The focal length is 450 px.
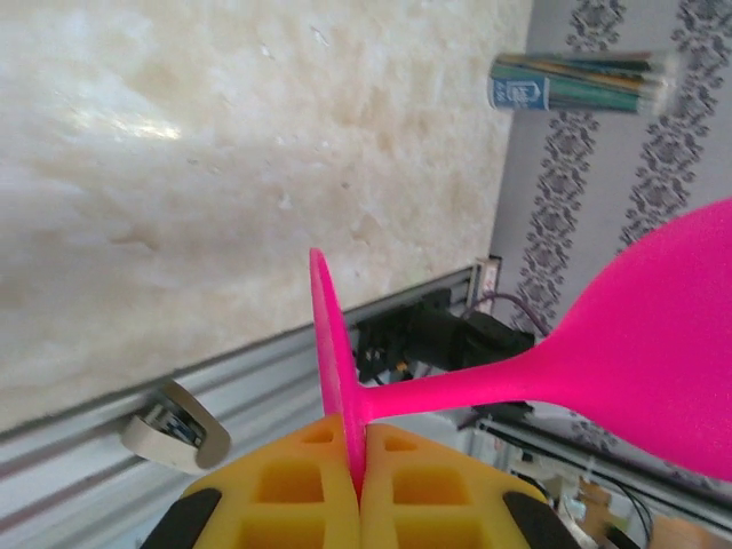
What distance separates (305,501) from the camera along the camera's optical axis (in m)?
0.07

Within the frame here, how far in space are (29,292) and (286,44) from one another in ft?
0.68

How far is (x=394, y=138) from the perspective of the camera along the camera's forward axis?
0.42m

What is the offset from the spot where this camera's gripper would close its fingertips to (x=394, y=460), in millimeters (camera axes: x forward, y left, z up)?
(-22, -5, 5)

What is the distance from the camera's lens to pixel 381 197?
1.386ft

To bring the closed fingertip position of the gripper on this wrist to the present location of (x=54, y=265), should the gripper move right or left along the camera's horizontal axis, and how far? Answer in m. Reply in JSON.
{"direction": "left", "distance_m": 0.143}

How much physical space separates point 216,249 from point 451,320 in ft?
0.92

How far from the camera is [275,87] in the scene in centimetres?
28.8

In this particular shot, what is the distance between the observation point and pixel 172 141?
241 mm

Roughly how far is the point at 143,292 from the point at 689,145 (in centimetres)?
69.2

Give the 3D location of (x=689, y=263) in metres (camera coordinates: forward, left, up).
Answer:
(0.094, -0.070, 0.003)

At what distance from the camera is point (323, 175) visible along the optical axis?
0.35 metres

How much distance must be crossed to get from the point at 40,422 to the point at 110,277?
0.256 feet

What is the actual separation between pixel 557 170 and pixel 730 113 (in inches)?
8.43

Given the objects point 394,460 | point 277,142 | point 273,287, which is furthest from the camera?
point 273,287

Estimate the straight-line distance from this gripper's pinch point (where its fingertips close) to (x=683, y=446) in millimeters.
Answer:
71

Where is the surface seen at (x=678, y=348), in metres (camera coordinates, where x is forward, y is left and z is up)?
(0.094, -0.068, -0.015)

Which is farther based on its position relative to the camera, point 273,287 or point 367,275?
point 367,275

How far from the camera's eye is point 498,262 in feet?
2.39

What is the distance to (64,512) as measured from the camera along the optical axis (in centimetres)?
24.0

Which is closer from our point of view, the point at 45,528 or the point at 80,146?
the point at 80,146

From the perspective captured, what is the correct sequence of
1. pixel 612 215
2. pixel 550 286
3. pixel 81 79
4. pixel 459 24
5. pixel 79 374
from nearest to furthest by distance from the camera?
pixel 81 79 → pixel 79 374 → pixel 459 24 → pixel 612 215 → pixel 550 286

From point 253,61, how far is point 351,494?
27.0cm

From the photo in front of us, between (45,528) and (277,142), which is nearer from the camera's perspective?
(45,528)

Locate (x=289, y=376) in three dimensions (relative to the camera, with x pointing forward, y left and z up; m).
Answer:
(0.373, 0.057, -0.082)

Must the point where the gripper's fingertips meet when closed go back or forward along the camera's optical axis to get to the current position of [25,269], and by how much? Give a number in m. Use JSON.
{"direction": "forward", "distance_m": 0.105}

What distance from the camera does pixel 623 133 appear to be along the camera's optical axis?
2.102 feet
